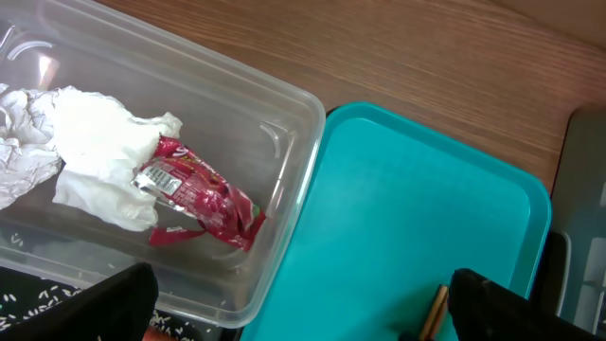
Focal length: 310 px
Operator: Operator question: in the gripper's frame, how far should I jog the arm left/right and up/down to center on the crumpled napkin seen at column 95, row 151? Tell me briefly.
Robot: Shift 18 centimetres to the left and 3 centimetres down.
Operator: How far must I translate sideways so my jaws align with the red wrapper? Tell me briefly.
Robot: Roughly 9 centimetres to the left.
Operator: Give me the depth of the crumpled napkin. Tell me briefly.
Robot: It's about 26 centimetres away.
